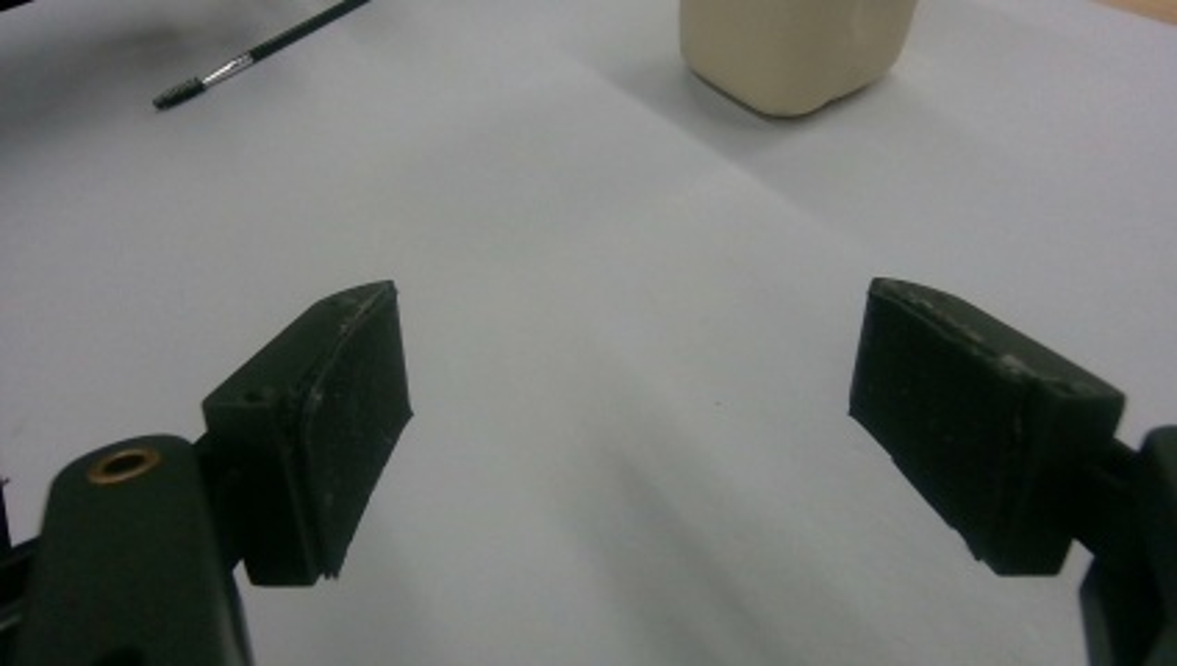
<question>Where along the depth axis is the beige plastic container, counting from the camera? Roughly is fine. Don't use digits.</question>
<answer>Two hundred forty millimetres</answer>
